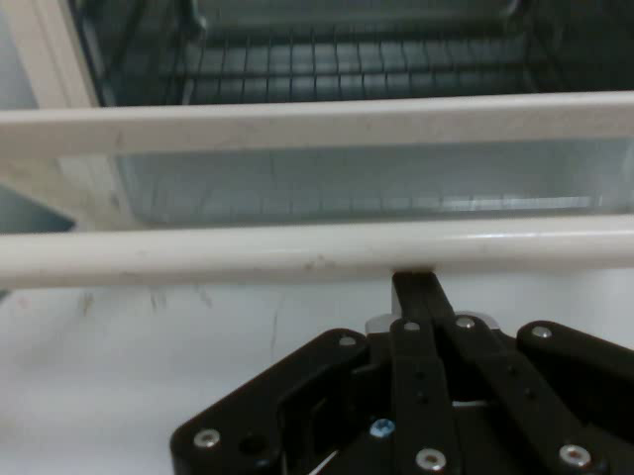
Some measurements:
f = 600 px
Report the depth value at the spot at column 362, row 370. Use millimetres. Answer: It's 134 millimetres away.
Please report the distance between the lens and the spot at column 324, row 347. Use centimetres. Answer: About 13.7 centimetres.
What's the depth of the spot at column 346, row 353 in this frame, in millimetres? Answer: Maybe 134 millimetres.
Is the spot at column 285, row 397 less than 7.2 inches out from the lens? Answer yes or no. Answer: yes
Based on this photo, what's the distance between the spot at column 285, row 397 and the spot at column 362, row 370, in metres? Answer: Approximately 0.022 metres.
